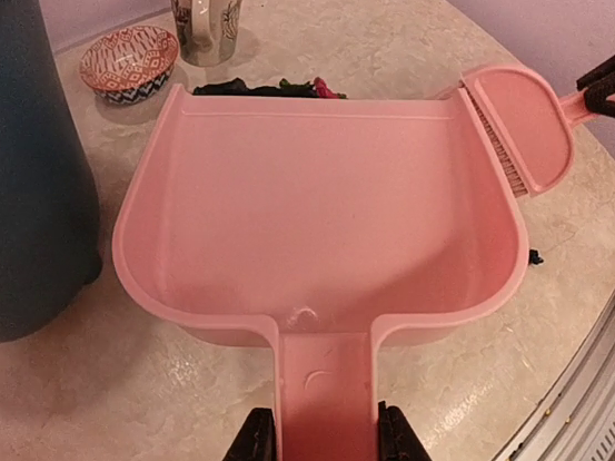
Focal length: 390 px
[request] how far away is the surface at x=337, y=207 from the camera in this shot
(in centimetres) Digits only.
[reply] 15.6
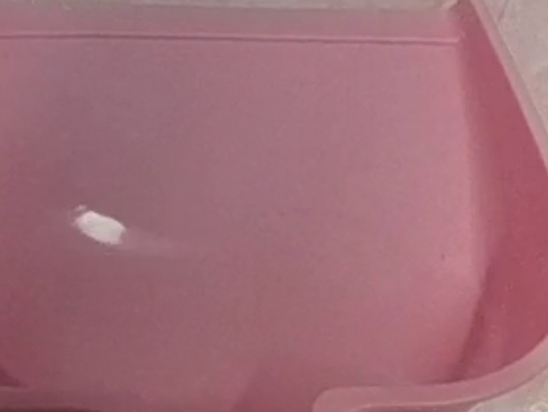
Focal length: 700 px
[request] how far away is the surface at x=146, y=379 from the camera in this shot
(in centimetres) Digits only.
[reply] 13.7
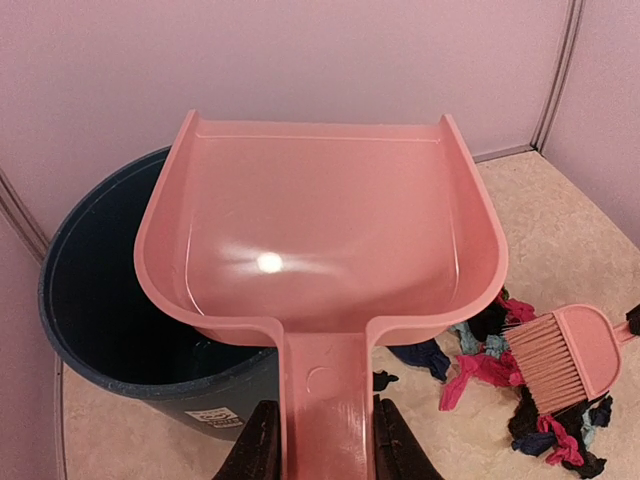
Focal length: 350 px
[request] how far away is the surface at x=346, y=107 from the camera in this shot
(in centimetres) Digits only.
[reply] 58.3
